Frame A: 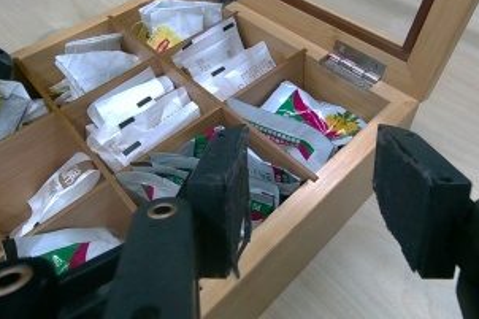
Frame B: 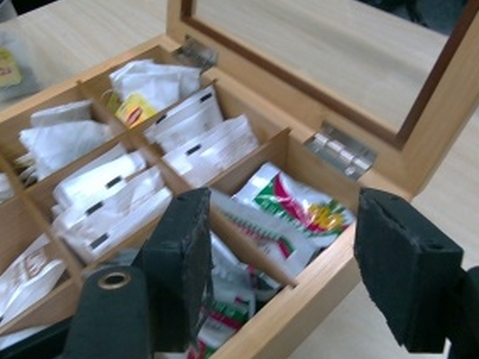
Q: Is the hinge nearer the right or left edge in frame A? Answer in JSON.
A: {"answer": "right"}
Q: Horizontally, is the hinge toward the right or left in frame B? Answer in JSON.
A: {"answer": "right"}
